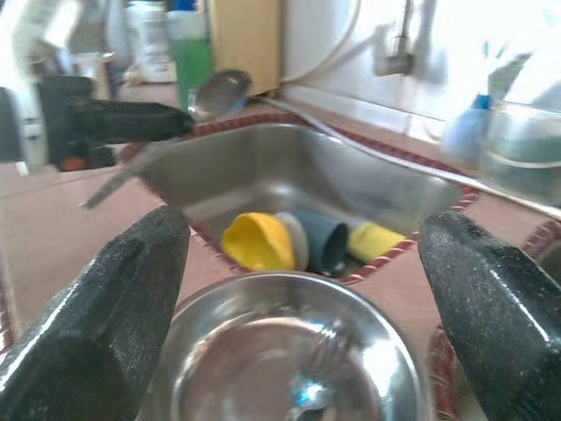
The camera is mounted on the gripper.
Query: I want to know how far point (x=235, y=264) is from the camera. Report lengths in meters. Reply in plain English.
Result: Relative to the camera, point (x=235, y=264) sits at a depth of 0.291 meters.
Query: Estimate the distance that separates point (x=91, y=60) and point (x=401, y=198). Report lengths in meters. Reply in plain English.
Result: The vector from point (x=91, y=60) to point (x=401, y=198) has a length of 0.588 meters.
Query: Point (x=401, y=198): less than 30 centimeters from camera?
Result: no
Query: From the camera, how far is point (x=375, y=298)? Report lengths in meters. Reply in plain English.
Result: Point (x=375, y=298) lies at roughly 0.259 meters from the camera.
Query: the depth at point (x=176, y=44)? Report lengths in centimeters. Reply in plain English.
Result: Point (x=176, y=44) sits 55.1 centimeters from the camera.
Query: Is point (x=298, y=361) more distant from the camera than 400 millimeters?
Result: no
